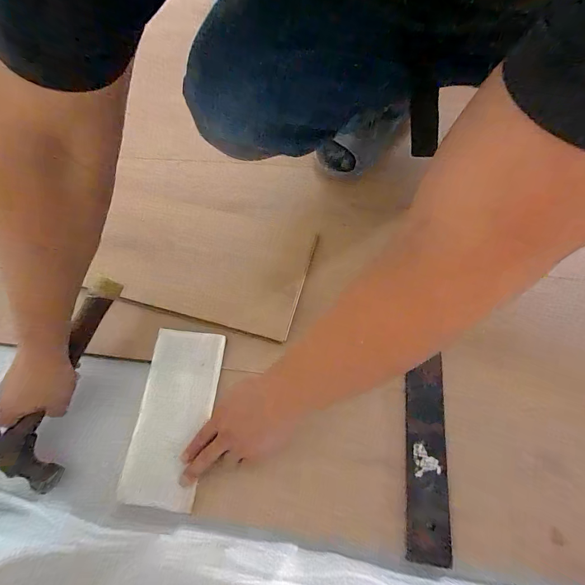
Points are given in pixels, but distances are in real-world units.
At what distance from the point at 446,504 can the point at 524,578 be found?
0.128 metres

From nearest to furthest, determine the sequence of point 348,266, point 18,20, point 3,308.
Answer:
1. point 18,20
2. point 348,266
3. point 3,308

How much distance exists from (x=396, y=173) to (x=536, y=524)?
546 millimetres

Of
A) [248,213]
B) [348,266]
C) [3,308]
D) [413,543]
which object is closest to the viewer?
[413,543]

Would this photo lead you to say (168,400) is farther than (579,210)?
Yes

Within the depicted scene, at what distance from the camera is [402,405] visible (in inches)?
17.54

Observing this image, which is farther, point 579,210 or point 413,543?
point 413,543

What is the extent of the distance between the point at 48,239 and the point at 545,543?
0.678 metres

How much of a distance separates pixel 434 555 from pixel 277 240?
51.9cm

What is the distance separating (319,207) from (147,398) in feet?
1.445

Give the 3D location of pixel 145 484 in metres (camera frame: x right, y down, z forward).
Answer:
(-0.190, 0.248, 0.410)

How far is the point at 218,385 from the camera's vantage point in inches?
18.67

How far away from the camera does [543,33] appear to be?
226mm

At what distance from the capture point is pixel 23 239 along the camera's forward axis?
30.0 cm

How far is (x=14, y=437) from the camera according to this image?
1.436 feet

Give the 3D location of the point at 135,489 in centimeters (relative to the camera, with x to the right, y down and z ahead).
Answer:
(-20.1, 25.2, 40.6)

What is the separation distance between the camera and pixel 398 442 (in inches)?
16.95

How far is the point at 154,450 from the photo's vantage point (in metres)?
0.431

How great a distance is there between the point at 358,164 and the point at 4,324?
3.595ft

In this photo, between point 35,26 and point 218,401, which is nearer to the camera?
point 35,26

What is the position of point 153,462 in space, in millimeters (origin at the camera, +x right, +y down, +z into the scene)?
(-186, 228, 424)

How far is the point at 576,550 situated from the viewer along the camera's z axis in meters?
0.387

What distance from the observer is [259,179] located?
2.034ft
